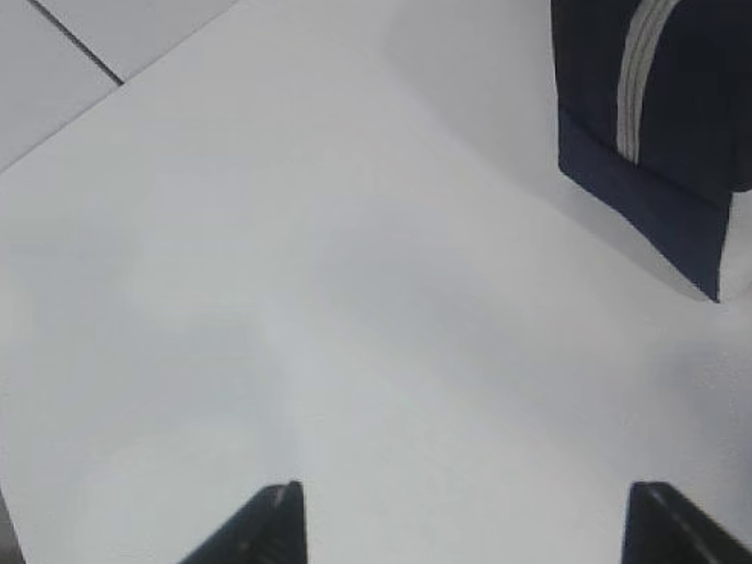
### Could you tell me the side and height adjustment to line the gripper up with the lunch bag seen at x=678, y=136? Answer in m. Just the number. Count right and down as positive.
[0.098, -0.041]

### How far must the jaws travel forward to reach the level of the lunch bag seen at x=678, y=136? Answer in m. Just the number.
0.251

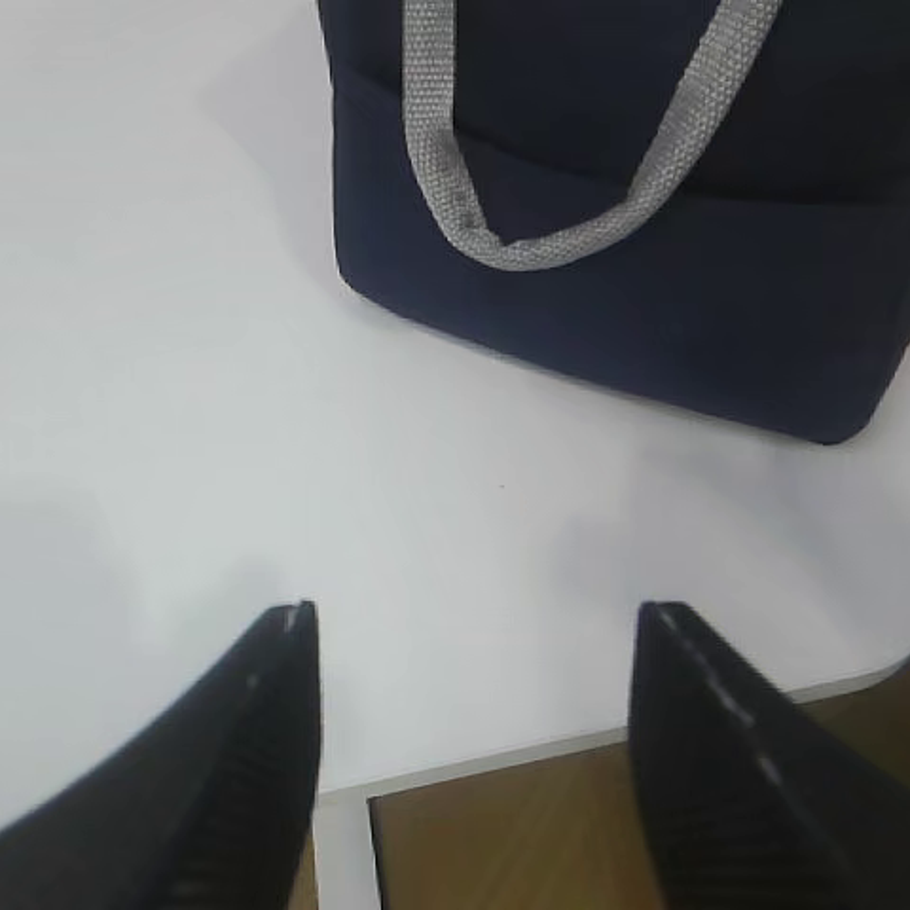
### Could you tell me the side and height adjustment to line the gripper up with the bag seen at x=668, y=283? Answer in m. Just the number. Use signs: + is right and down.
[0.062, -0.012]

### How far must the jaws travel forward to reach the level of the bag? Answer in m. Just the number.
0.192

